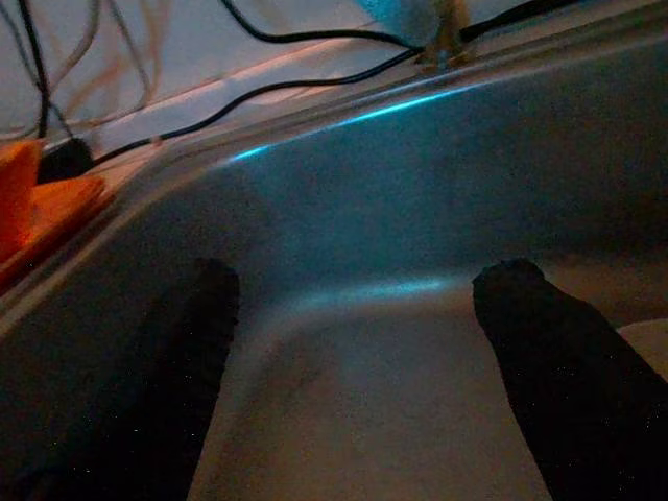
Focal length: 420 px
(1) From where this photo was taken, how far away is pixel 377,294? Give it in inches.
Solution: 14.7 in
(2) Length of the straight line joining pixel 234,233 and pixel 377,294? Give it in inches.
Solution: 5.3 in
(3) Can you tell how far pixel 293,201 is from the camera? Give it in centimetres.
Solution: 35.4 cm
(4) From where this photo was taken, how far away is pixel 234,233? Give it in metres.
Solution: 0.360 m
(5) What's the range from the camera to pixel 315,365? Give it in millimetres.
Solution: 354 mm
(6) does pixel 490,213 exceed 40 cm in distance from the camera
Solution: no
